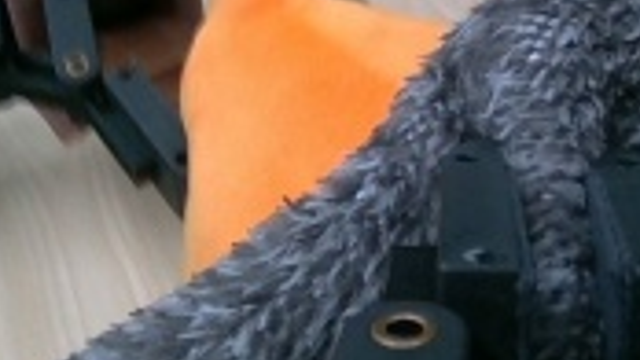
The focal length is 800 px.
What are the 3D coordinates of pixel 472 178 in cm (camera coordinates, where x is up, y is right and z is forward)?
(0.0, 1.7, 8.7)

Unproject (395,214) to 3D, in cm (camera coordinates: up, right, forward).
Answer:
(-0.4, 0.9, 9.3)

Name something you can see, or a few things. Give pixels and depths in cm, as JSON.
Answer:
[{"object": "cloth", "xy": [638, 90], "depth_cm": 9.4}]

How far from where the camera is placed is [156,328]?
89 mm

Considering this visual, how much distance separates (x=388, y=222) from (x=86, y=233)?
269mm

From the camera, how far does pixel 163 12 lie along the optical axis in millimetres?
267

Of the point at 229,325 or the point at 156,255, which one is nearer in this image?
the point at 229,325

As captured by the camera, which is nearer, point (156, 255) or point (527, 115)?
point (527, 115)

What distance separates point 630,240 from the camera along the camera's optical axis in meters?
0.07

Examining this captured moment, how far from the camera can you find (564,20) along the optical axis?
9.7 cm

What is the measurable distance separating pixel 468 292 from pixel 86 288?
264mm

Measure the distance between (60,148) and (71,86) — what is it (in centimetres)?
21.2

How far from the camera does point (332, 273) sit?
0.09m

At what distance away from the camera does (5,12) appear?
20.7 cm

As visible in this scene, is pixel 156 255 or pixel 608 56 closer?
pixel 608 56

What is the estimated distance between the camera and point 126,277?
0.32 metres

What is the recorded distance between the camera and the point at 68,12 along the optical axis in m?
0.20

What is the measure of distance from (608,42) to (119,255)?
26.0 cm
